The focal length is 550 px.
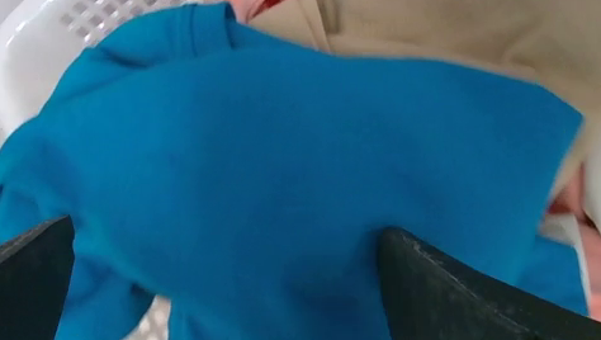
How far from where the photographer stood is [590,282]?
0.756 feet

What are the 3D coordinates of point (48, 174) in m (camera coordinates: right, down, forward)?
(-0.099, 0.002, 0.204)

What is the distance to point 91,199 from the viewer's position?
7.70 inches

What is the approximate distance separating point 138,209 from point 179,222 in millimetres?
17

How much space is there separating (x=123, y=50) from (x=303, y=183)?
12.0 centimetres

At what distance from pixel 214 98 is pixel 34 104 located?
0.477ft

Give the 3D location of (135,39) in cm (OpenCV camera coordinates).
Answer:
(-7.5, -5.9, 24.2)

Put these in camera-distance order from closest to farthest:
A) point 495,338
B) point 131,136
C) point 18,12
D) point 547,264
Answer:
point 495,338
point 131,136
point 547,264
point 18,12

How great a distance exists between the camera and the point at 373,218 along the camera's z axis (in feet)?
0.565

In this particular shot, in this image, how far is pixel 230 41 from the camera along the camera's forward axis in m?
0.226

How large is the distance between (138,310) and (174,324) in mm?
37

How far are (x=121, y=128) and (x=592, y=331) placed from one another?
0.160 metres

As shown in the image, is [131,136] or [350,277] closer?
[350,277]

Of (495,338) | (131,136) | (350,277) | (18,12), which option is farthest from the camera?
(18,12)

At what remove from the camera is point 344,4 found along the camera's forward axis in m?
0.230

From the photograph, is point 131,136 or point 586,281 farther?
point 586,281

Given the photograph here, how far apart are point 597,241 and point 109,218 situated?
0.624 feet

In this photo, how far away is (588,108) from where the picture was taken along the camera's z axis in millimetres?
210

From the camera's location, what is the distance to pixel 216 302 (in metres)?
0.176

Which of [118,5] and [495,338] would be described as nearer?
[495,338]

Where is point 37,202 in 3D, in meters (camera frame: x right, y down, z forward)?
(-0.106, 0.013, 0.210)

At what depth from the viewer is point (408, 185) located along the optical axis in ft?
0.585

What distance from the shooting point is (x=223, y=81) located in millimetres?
191
